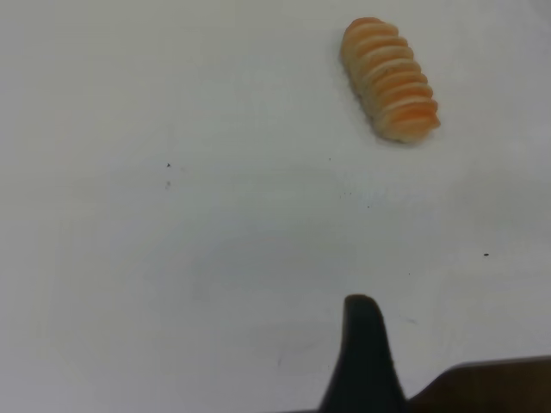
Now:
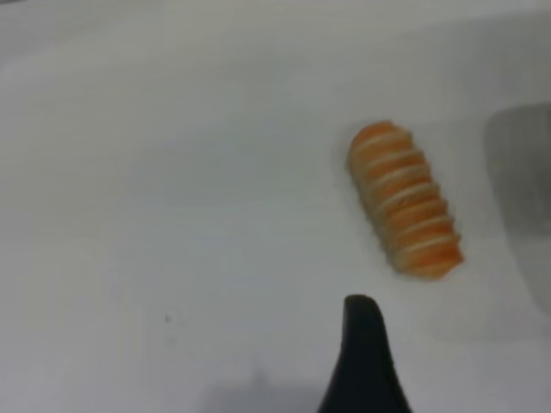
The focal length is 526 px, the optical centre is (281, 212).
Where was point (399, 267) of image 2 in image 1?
[381, 128]
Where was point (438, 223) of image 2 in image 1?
[418, 87]
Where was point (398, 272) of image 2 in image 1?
[380, 138]
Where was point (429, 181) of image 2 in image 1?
[411, 59]
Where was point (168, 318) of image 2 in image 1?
[170, 168]
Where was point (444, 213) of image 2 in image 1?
[424, 83]
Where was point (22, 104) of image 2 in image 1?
out of view
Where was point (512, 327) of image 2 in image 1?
[484, 185]
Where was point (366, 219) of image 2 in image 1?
[354, 99]
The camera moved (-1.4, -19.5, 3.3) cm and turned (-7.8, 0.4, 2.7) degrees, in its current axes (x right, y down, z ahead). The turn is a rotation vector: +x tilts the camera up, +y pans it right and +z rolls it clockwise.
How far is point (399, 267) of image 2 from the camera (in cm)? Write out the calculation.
Match in image 1: (381, 128)
Lens distortion: small
With the camera's turn undone = (381, 128) rotated by (7.8, -0.4, -2.7) degrees = (374, 48)
Disparity in y = 48 - 267 = -219 px
Pixels from centre = 48 - 212 = -164 px
Depth = (focal length · move down - pixels from centre · move ahead) / disparity = (526 · (-19.5) - (-164) · 3.3) / (-219) = (-10257 - (-541.2)) / (-219) = -9715.8 / (-219) = 44.4 cm
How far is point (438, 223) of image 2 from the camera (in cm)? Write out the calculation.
Match in image 1: (418, 87)
Lens distortion: small
With the camera's turn undone = (418, 87) rotated by (7.8, -0.4, -2.7) degrees = (412, 2)
Disparity in y = 2 - 223 = -221 px
Pixels from centre = 2 - 212 = -210 px
Depth = (focal length · move down - pixels from centre · move ahead) / disparity = (526 · (-19.5) - (-210) · 3.3) / (-221) = (-10257 - (-693)) / (-221) = -9564 / (-221) = 43.3 cm
